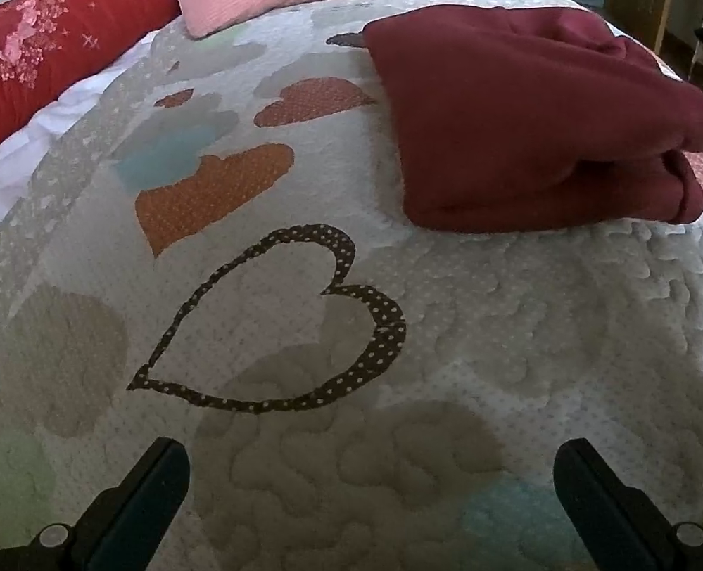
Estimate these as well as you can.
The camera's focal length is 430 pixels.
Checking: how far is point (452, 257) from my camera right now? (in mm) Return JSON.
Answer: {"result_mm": 209}
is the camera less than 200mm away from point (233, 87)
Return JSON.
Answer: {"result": false}
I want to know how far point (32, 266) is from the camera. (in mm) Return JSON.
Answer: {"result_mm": 241}
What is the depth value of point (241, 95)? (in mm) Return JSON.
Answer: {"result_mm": 361}
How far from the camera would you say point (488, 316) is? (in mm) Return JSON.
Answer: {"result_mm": 185}
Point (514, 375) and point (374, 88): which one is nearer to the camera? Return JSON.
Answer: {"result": "point (514, 375)"}
